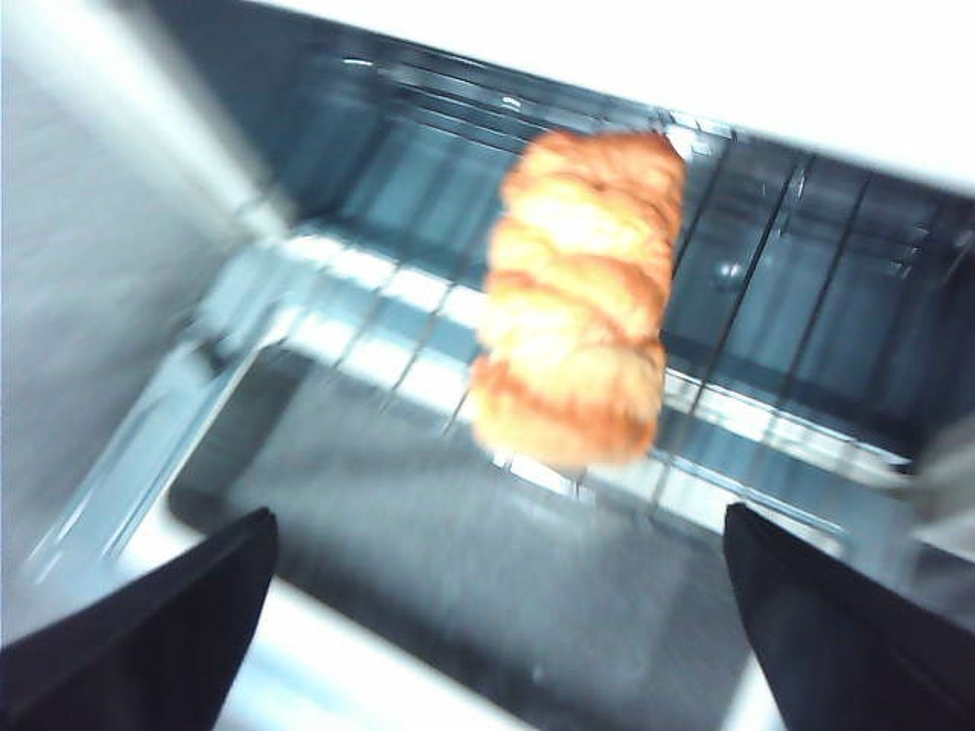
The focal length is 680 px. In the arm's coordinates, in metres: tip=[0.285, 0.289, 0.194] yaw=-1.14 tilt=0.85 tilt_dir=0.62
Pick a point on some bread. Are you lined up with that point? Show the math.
Bread: pixel (567, 384)
Where the gripper would land if it went straight down: (587, 622)
Error right in the picture ≈ 0.008 m, after correcting for the viewing angle (in raw pixels, the point is left of the landing spot)
Error up in the picture ≈ 0.047 m
Picture right, in the arm's axes = (cos(yaw), sin(yaw)) = (cos(-1.14), sin(-1.14)) = (0.418, -0.909)
Picture up, in the arm's axes = (-sin(yaw), cos(yaw)) = (0.909, 0.418)
Move = error right × picture right + error up × picture up = 0.008 × (0.418, -0.909) + 0.047 × (0.909, 0.418) = (0.046, 0.012) m
New position = tip + move = (0.285, 0.289) + (0.046, 0.012) = (0.331, 0.301) m
Distance to move = √(0.046² + 0.012²) = 0.048 m
Lined up (within 0.02 m)? 0.048 ≥ 0.02, so no
